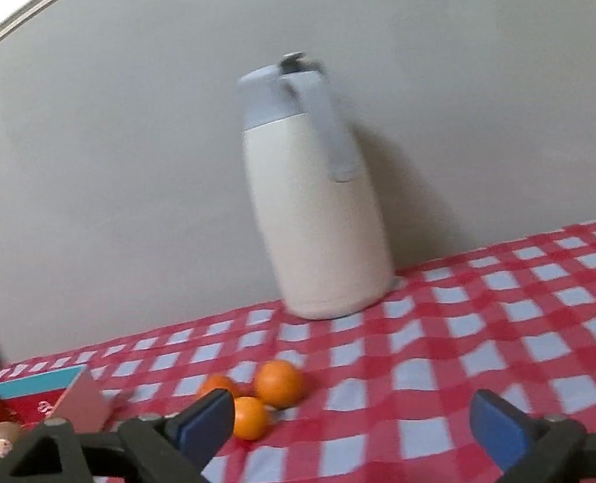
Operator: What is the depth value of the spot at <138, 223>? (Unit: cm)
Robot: 59.6 cm.
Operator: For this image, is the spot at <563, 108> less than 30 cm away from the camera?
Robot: No.
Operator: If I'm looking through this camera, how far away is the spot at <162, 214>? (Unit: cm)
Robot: 58.9 cm.
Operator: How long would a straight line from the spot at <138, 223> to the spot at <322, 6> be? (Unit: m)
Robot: 0.382 m.
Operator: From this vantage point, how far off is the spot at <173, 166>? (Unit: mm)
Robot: 569 mm.
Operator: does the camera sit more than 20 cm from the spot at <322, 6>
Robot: Yes.
